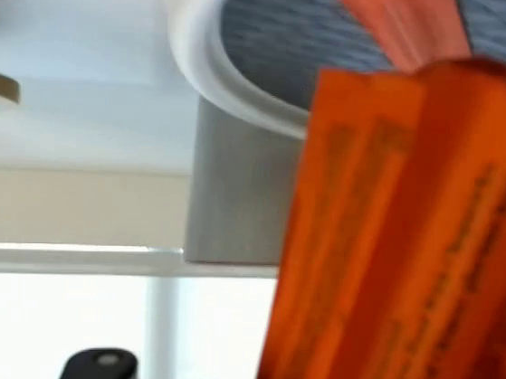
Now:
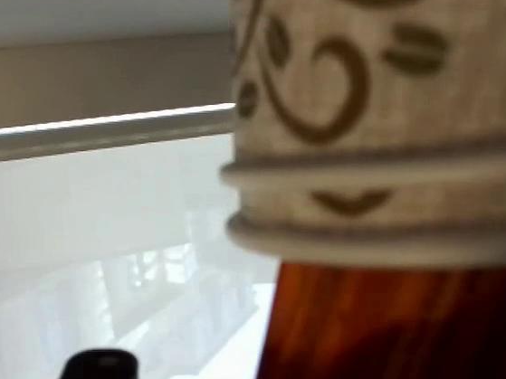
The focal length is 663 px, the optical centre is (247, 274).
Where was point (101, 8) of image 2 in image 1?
hidden
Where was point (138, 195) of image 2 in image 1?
hidden
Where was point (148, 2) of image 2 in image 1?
hidden
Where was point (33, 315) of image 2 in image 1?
out of view
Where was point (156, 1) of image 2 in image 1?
hidden
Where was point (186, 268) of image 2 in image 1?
out of view
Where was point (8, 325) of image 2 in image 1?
out of view
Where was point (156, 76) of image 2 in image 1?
hidden
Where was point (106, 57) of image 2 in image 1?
hidden
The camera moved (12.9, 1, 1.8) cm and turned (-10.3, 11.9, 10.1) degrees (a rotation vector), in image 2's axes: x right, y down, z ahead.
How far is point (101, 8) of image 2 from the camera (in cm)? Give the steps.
Same point in image 1: hidden, so can't triangulate
Depth by eye ≈ 69.0 cm
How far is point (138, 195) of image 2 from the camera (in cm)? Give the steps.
Same point in image 1: hidden, so can't triangulate
Depth by eye ≈ 105.9 cm
